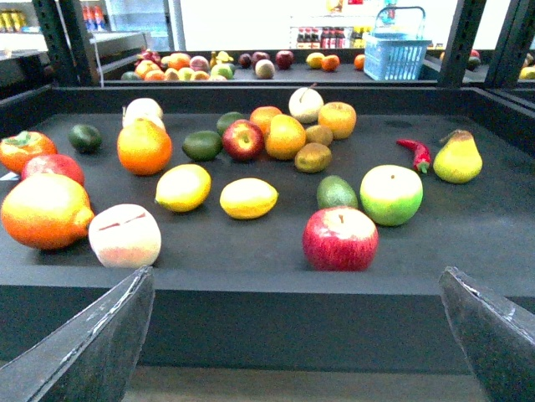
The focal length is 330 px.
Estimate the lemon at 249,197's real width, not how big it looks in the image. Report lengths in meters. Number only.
0.08
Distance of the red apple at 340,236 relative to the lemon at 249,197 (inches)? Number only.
7
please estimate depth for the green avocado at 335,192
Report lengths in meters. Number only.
0.48
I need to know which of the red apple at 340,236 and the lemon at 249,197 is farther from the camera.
lemon
